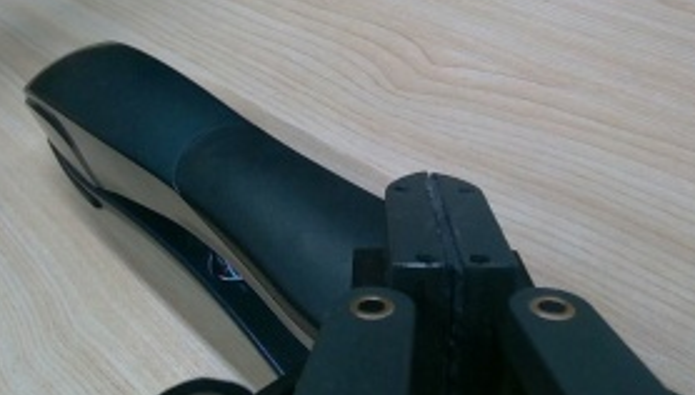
What distance is point (113, 21) from the camera at?
=> 358 mm.
Tell me the distance from the viewpoint to the stapler at pixel (213, 173).
=> 177 mm.
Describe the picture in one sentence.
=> A black and grey stapler lies on a pale wood-grain surface, with a black robot gripper in front of it.
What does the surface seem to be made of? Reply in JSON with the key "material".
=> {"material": "wood or wood-grain laminate"}
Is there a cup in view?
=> No, there is no cup in view.
